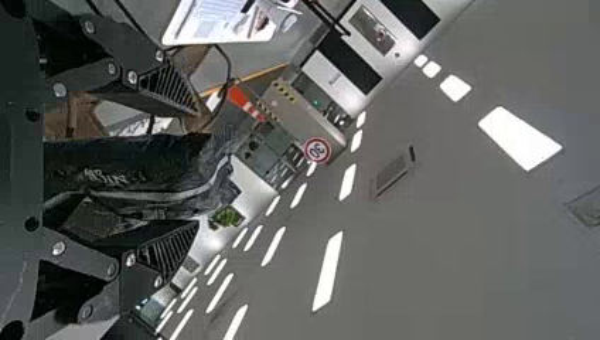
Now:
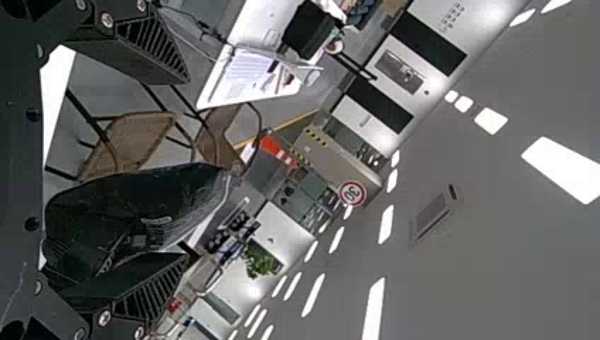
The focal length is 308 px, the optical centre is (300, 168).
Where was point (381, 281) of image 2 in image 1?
[339, 234]
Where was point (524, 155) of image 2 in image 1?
[480, 123]
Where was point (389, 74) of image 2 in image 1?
[363, 31]
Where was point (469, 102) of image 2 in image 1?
[436, 68]
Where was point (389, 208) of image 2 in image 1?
[352, 167]
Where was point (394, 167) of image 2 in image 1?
[359, 128]
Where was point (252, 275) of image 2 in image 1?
[213, 227]
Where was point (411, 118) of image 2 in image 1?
[379, 80]
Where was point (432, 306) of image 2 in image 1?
[384, 257]
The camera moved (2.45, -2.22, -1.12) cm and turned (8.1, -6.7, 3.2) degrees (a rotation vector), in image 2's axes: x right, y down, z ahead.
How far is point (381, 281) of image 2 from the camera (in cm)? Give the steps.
Same point in image 1: (339, 234)
Lens distortion: small
Without the rotation = (339, 234) rotated by (-8.1, 6.7, -3.2) degrees = (384, 280)
Disparity in x = 384 - 381 = 3 px, too small to triangulate
Depth by eye ≈ 412.9 cm
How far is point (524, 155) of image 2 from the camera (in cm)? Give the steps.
Same point in image 1: (480, 123)
Lens distortion: small
Without the rotation = (480, 123) rotated by (-8.1, 6.7, -3.2) degrees = (527, 153)
Disparity in x = 527 - 524 = 3 px, too small to triangulate
Depth by eye ≈ 307.3 cm
